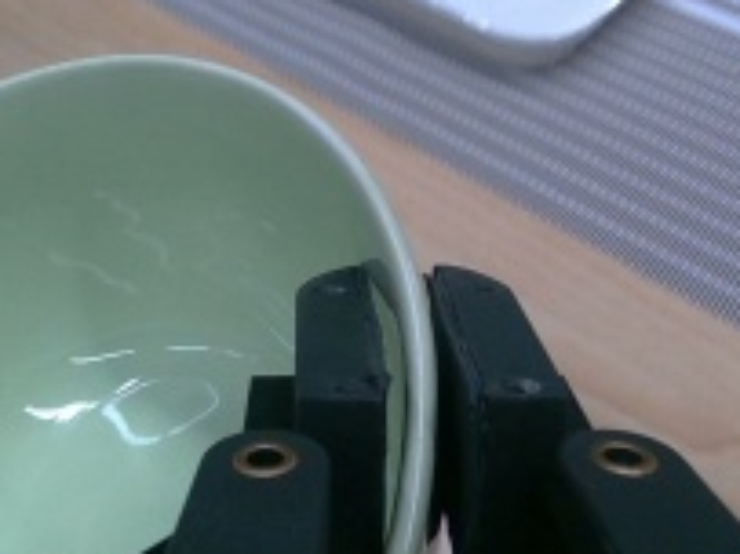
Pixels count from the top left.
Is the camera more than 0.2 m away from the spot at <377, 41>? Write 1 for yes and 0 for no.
1
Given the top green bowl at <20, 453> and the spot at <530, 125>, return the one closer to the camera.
The top green bowl at <20, 453>.
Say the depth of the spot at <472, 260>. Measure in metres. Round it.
0.27 m.
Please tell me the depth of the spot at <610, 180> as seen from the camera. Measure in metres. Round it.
0.29 m.
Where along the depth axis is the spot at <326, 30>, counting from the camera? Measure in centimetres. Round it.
35 cm.
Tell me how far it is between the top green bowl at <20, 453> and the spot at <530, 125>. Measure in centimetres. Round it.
22 cm.
